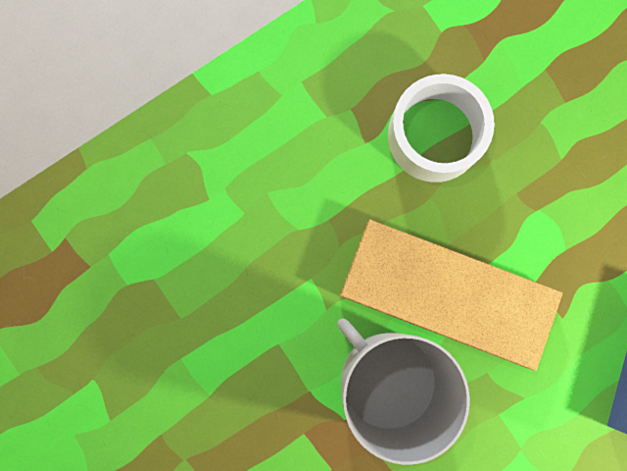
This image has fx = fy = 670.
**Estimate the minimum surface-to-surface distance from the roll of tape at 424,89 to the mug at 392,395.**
15.0 cm

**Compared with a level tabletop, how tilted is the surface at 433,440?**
89°

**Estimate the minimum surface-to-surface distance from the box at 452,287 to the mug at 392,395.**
1.2 cm

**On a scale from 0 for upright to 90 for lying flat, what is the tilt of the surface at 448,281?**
90°

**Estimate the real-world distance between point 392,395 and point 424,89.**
29.1 cm

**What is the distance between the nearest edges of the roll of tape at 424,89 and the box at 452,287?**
5.9 cm

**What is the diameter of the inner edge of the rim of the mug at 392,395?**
9.4 cm

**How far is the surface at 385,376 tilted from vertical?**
90°

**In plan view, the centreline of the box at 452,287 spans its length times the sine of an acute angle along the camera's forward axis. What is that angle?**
21°

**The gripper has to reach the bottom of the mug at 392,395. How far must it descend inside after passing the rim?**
12.3 cm

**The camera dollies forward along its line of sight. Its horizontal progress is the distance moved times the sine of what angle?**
6°

